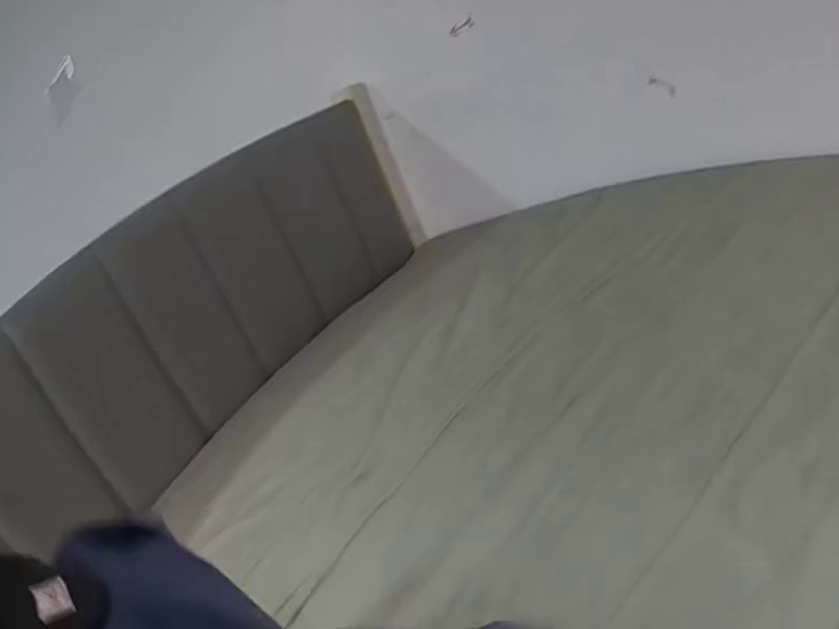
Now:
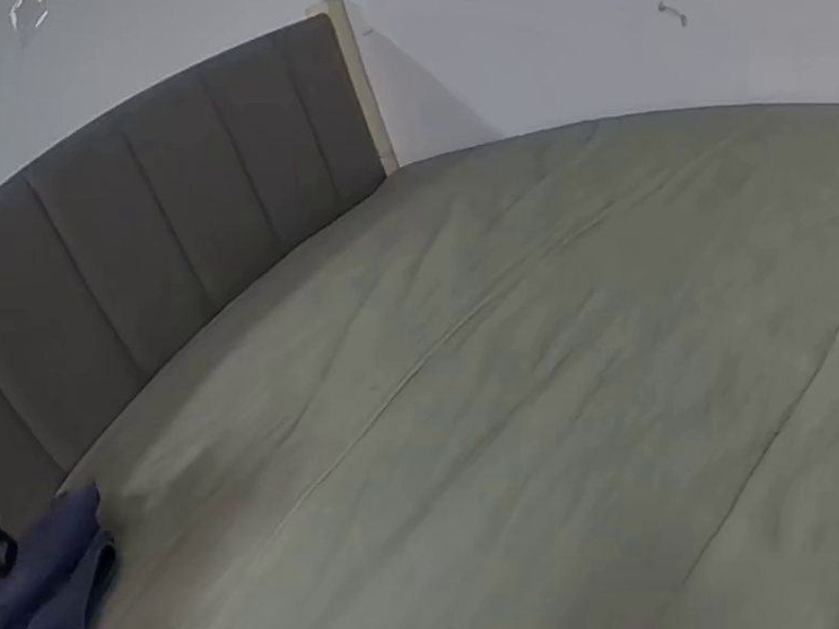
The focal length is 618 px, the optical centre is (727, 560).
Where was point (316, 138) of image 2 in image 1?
[349, 217]
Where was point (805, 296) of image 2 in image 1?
[769, 332]
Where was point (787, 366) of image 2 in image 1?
[749, 389]
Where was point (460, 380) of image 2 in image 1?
[492, 420]
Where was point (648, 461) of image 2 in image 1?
[637, 470]
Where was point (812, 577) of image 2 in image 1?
[757, 541]
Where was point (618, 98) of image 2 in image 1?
[620, 166]
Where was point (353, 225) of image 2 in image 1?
[390, 295]
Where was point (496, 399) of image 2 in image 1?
[521, 433]
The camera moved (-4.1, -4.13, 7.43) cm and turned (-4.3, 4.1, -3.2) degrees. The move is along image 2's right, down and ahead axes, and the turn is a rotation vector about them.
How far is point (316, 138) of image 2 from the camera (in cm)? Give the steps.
Match in image 1: (349, 217)
Lens distortion: too large to triangulate
Depth by eye: about 70.4 cm
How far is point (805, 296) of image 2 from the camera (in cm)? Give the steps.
Match in image 1: (769, 332)
Lens distortion: too large to triangulate
Depth by eye: about 38.5 cm
